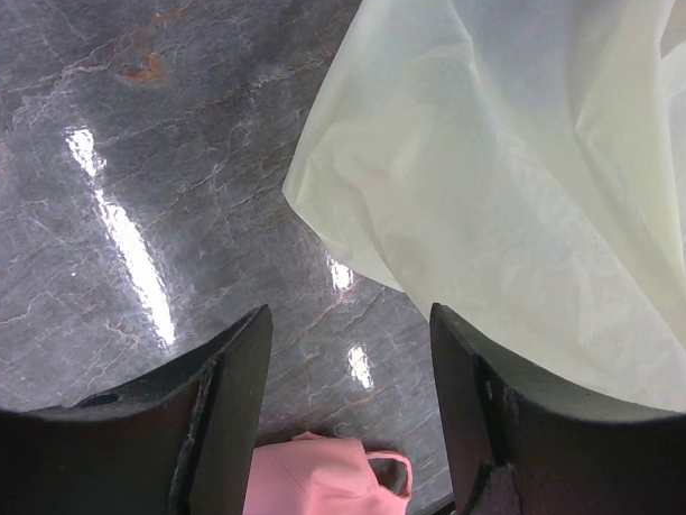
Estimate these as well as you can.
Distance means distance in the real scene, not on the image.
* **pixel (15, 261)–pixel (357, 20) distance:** 0.21 metres
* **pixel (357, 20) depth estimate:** 0.23 metres
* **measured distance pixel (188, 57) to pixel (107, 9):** 0.04 metres
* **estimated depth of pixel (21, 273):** 0.22 metres
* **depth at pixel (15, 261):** 0.22 metres
